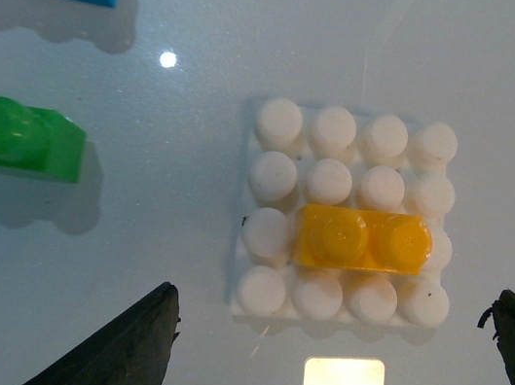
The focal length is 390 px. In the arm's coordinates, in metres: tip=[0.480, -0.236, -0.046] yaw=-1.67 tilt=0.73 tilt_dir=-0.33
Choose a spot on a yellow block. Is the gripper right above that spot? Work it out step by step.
Yellow block: pixel (364, 239)
Where the gripper would land: (267, 295)
Gap right in the picture ≈ 0.040 m
Gap up in the picture ≈ 0.027 m
Picture right, in the arm's axes = (cos(yaw), sin(yaw)) = (cos(-1.67), sin(-1.67)) = (-0.099, -0.995)
Picture up, in the arm's axes = (-sin(yaw), cos(yaw)) = (0.995, -0.099)
Move = gap right * picture right + gap up * picture up = 0.040 * (-0.099, -0.995) + 0.027 * (0.995, -0.099) = (0.023, -0.042) m
New position = tip + move = (0.480, -0.236) + (0.023, -0.042) = (0.503, -0.278) m
Distance to move = sqrt(0.023^2 + (-0.042)^2) = 0.048 m
Lined up (within 0.02 m)? 0.048 >= 0.02, so no
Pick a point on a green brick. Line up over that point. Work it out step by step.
Green brick: pixel (33, 140)
Where the gripper would land: (267, 295)
Gap right in the picture ≈ -0.113 m
Gap up in the picture ≈ 0.066 m
Picture right, in the arm's axes = (cos(yaw), sin(yaw)) = (cos(-1.67), sin(-1.67)) = (-0.099, -0.995)
Picture up, in the arm's axes = (-sin(yaw), cos(yaw)) = (0.995, -0.099)
Move = gap right * picture right + gap up * picture up = -0.113 * (-0.099, -0.995) + 0.066 * (0.995, -0.099) = (0.077, 0.106) m
New position = tip + move = (0.480, -0.236) + (0.077, 0.106) = (0.557, -0.130) m
Distance to move = sqrt(0.077^2 + 0.106^2) = 0.131 m
Lined up already (within 0.02 m)? 0.131 >= 0.02, so no
